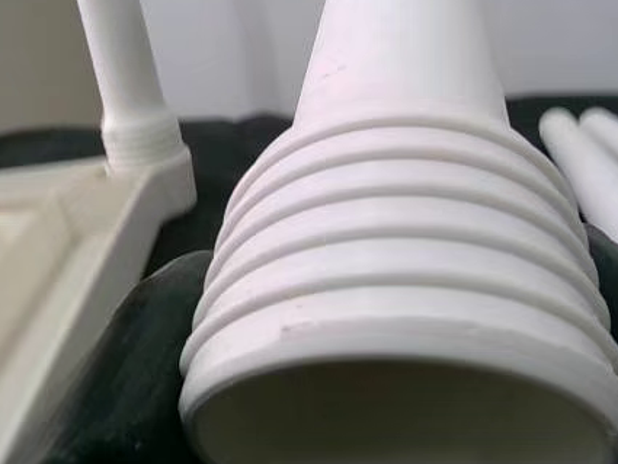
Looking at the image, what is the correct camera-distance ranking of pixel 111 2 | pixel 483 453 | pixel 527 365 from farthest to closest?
pixel 111 2, pixel 483 453, pixel 527 365

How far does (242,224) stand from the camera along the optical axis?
0.221 ft

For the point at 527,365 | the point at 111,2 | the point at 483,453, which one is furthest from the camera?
the point at 111,2

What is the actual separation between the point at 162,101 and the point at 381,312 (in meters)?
0.345

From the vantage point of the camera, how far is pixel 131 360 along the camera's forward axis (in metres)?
0.065

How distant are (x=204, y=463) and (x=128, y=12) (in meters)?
0.334

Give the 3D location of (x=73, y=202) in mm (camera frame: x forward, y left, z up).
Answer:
(312, 125, 16)

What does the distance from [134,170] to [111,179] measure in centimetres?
1.5

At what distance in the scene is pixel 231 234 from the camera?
0.068 metres

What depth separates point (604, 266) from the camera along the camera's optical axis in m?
0.073

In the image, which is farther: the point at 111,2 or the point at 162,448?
the point at 111,2

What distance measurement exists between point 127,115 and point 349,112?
1.017 feet

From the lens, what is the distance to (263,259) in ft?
0.198

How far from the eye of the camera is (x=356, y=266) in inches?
2.14

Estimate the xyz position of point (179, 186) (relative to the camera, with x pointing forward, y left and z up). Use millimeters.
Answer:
(348, 76, 27)

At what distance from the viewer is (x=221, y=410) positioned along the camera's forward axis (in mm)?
68

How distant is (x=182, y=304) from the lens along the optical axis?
7.1 cm

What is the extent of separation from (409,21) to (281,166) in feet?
0.120

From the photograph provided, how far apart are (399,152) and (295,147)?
1.3 centimetres

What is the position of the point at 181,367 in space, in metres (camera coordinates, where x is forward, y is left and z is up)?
(0.065, 0.014, -0.015)

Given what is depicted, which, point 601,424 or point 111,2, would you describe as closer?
point 601,424

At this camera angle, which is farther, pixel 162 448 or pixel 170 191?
pixel 170 191

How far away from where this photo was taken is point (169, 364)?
0.065 metres
